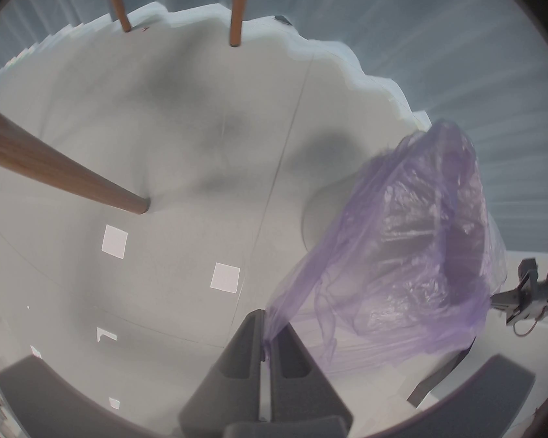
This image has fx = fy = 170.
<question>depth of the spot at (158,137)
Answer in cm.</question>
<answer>Approx. 24.7 cm.</answer>
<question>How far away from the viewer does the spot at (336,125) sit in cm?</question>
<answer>Approx. 35.3 cm.</answer>
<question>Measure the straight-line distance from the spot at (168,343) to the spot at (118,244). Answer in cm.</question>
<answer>Approx. 21.0 cm.</answer>
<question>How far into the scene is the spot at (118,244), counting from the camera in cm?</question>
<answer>Approx. 22.1 cm.</answer>
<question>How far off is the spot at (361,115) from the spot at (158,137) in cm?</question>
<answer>Approx. 47.3 cm.</answer>
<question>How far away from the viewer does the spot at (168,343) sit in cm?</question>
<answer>Approx. 23.7 cm.</answer>
